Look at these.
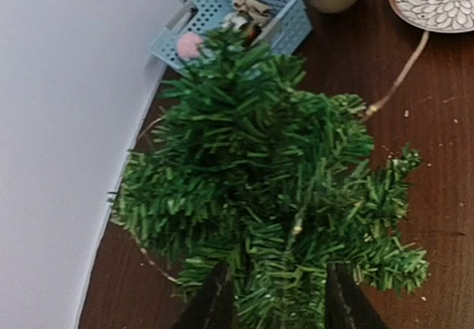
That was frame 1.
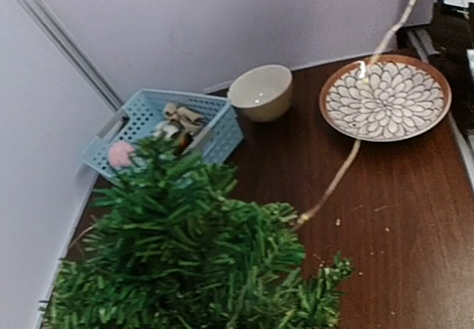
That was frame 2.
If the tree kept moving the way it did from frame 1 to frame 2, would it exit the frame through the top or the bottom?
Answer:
The bottom.
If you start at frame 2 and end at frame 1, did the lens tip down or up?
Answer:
Down.
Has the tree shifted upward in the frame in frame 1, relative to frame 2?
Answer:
Yes.
